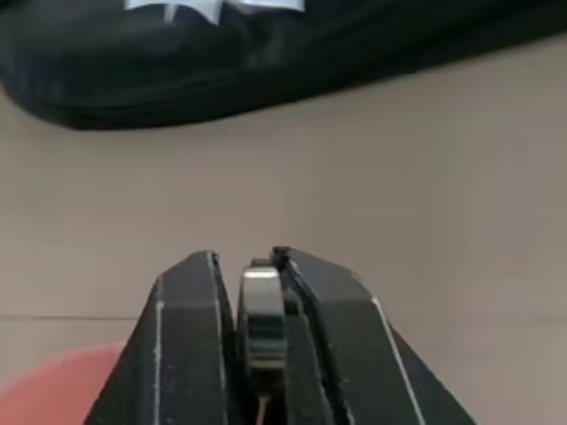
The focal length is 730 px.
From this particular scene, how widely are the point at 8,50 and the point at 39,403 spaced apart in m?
0.224

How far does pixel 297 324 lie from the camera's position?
3.04 inches

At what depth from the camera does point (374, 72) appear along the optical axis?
331 millimetres

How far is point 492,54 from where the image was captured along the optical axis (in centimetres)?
32.5

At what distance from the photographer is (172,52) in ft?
1.111

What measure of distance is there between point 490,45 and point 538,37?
19 millimetres

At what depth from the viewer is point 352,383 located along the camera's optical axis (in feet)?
0.221

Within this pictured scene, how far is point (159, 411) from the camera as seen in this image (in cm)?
6.3

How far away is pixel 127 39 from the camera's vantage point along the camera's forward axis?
35.0 centimetres

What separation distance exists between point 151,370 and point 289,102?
0.915ft

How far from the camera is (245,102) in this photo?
13.28 inches

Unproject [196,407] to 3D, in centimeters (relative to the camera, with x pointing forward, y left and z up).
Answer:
(6.3, 0.8, -1.7)

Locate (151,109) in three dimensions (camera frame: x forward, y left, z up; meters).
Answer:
(0.340, 0.062, 0.049)

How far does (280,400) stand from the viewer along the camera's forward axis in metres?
0.068

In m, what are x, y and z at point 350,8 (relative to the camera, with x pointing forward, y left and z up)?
(0.324, -0.028, 0.089)

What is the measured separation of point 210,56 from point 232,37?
0.013m

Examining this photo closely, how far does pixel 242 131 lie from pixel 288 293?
257 mm

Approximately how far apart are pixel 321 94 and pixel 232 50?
45mm
